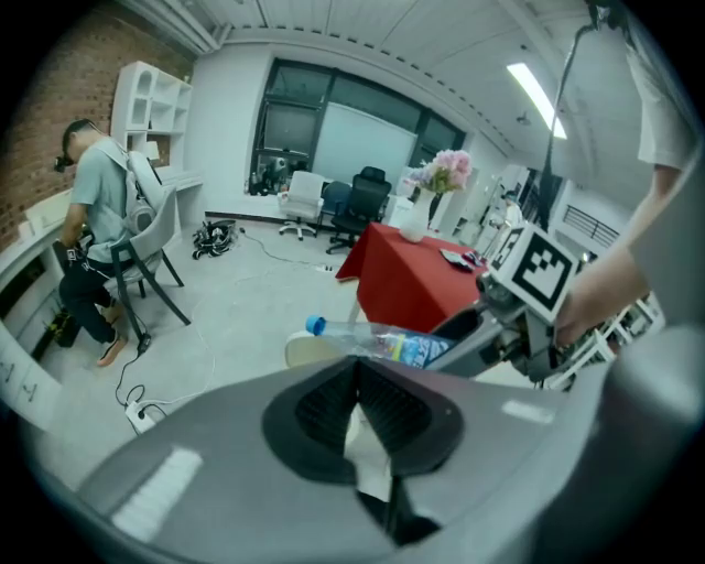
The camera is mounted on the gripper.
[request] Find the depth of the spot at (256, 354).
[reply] Around 82.1 cm
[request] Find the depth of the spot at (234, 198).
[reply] Around 205.8 cm
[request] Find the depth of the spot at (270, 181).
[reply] Around 237.6 cm
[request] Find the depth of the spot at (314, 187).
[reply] Around 219.0 cm
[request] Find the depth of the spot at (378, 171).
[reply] Around 192.2 cm
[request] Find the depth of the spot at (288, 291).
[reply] Around 132.4 cm
